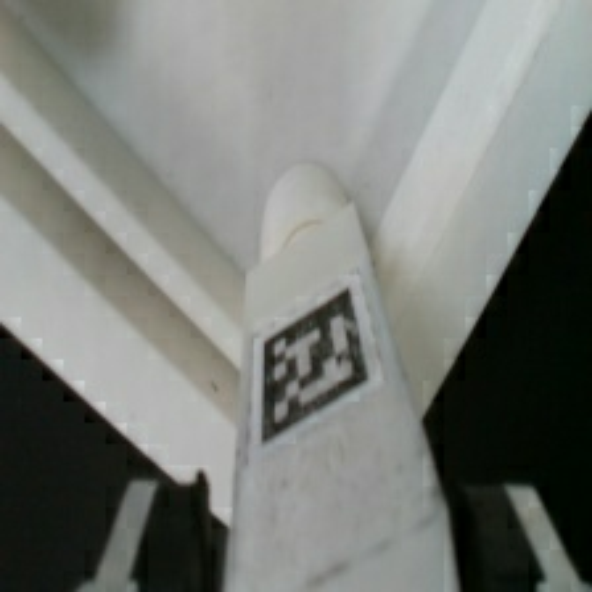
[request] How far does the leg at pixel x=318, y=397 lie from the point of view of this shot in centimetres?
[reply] 7.4 centimeters
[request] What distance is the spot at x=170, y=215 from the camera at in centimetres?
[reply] 13.5 centimeters
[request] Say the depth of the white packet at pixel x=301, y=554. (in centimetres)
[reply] Not in the image
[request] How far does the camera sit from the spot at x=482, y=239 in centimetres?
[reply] 12.7 centimeters
